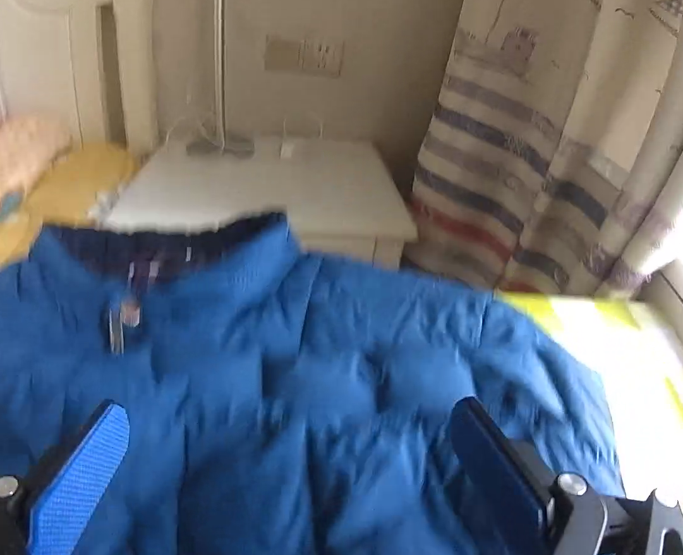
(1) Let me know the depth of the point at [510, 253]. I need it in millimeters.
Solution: Around 637mm
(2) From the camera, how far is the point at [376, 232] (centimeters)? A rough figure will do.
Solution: Around 61cm
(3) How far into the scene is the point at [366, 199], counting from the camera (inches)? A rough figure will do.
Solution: Around 27in
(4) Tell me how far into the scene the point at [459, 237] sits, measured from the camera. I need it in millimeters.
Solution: Around 676mm
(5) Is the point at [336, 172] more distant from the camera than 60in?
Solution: No
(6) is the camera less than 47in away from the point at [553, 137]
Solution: Yes
